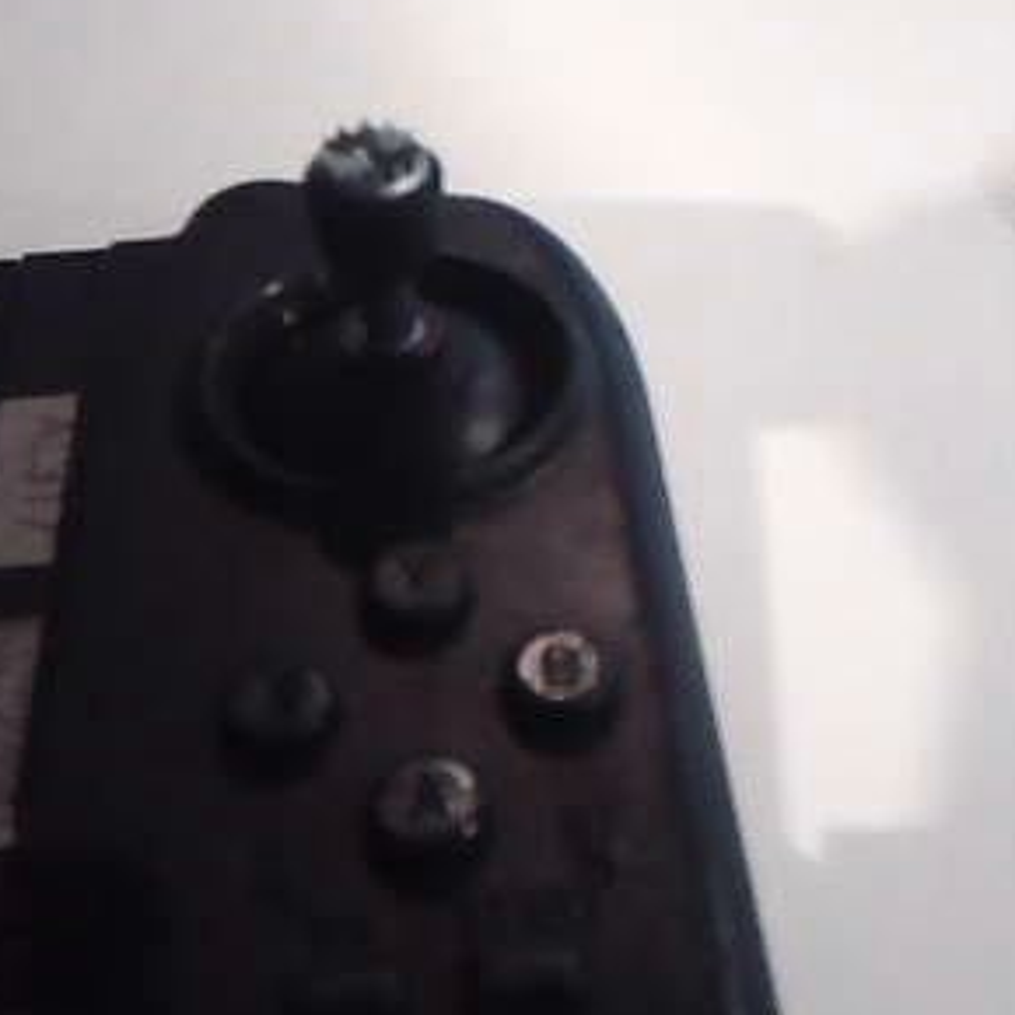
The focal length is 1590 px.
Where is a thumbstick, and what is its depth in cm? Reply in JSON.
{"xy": [369, 187], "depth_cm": 10.6}
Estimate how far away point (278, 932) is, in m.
0.089
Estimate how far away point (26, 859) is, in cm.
9.5
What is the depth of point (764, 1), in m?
0.220
